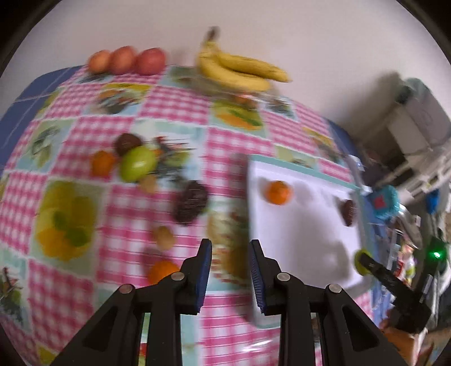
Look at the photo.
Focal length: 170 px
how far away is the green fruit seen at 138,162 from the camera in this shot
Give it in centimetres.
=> 18.2
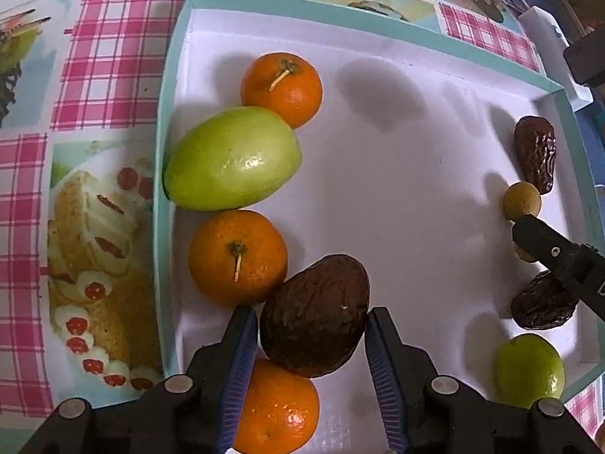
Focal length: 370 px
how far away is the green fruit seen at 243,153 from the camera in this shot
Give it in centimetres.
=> 12.5
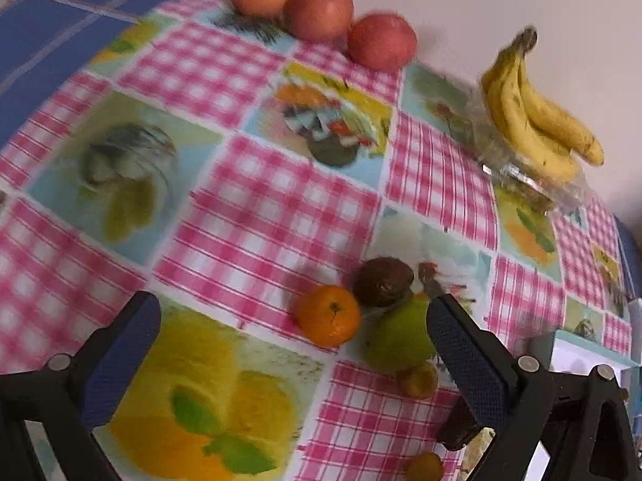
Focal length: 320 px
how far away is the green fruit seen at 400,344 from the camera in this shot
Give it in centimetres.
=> 16.5
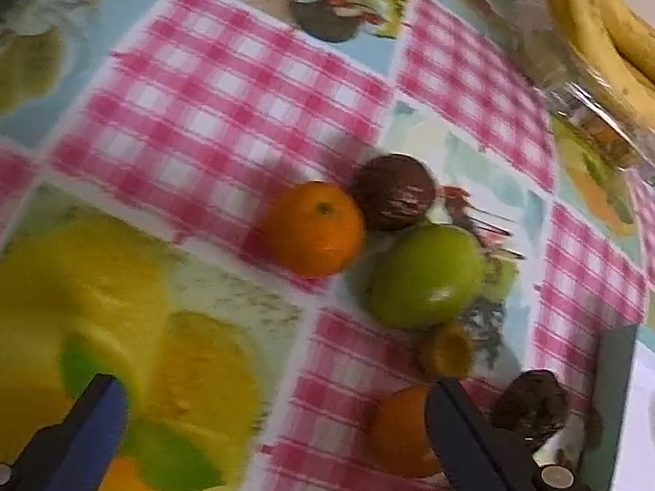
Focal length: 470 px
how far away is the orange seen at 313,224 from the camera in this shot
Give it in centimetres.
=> 16.6
